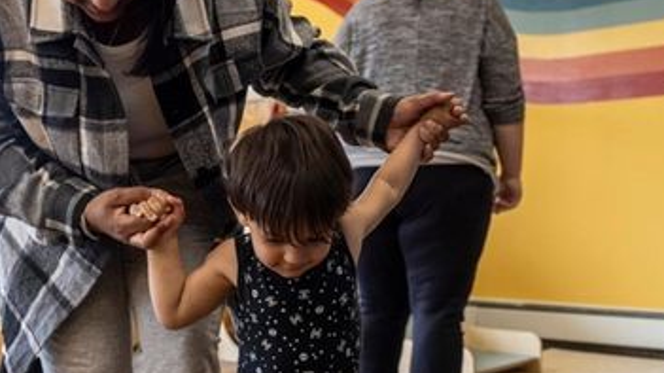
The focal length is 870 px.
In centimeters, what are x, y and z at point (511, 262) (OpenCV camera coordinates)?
(84, 36, 428)

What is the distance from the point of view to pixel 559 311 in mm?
4128

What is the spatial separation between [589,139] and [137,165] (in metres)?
3.16

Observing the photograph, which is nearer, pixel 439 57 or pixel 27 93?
pixel 27 93

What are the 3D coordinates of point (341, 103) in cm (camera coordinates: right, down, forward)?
(1, -12, 129)

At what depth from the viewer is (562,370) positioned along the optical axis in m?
3.57

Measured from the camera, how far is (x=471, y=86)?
7.67 feet

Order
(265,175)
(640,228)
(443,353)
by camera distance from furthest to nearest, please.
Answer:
(640,228)
(443,353)
(265,175)

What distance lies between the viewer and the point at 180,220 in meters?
1.05

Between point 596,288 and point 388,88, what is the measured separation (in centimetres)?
207

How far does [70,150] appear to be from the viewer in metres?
1.14

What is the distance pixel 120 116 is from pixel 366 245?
136cm

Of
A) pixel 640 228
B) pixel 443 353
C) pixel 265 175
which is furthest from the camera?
pixel 640 228

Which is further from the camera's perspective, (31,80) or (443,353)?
(443,353)

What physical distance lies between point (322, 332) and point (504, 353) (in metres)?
2.62

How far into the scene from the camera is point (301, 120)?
1111mm

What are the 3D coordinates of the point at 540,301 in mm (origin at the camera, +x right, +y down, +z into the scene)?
(950, 538, 4191)

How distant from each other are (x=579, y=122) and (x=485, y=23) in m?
1.86

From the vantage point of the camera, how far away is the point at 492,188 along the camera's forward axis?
7.78 ft

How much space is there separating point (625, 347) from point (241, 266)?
3.17m

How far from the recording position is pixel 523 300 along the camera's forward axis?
425 centimetres

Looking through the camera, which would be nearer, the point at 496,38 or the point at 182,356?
the point at 182,356

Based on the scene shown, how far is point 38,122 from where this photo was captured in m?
1.13
